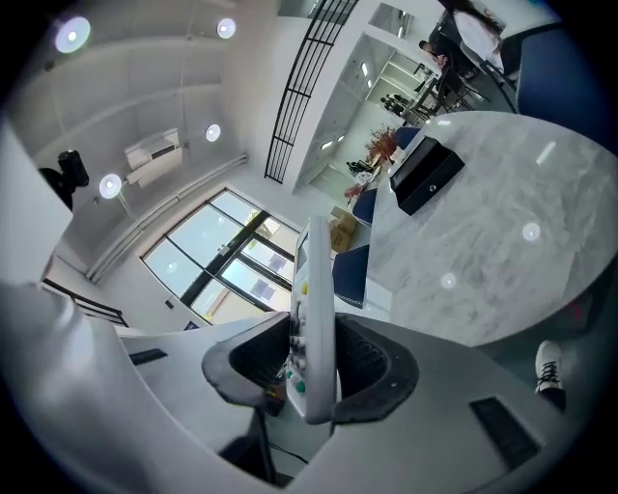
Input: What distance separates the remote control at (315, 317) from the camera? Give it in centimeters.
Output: It's 7.8 cm away.
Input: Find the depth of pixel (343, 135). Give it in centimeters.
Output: Maybe 489.8 cm.
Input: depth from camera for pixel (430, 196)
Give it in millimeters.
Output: 353 mm or so.
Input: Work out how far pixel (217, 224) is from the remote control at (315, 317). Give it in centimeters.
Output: 458.8 cm or so.
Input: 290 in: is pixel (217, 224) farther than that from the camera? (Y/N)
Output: N
